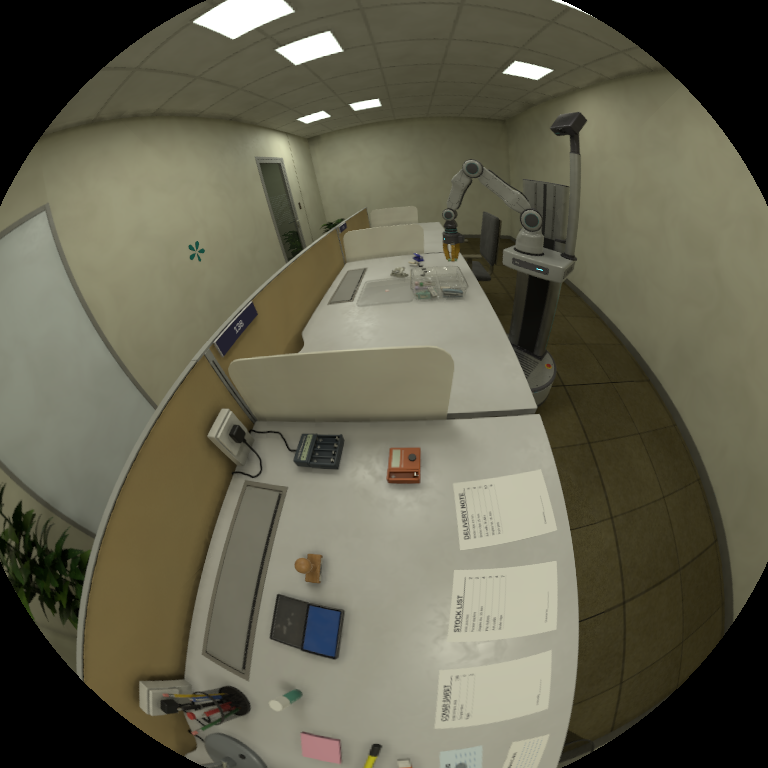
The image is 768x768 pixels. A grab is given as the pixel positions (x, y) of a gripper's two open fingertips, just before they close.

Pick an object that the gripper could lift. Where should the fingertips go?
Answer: [[384, 467], [424, 466]]

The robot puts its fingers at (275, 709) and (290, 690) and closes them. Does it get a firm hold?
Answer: Yes

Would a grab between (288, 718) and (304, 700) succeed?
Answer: No

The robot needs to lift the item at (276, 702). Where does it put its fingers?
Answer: [[275, 692], [293, 709]]

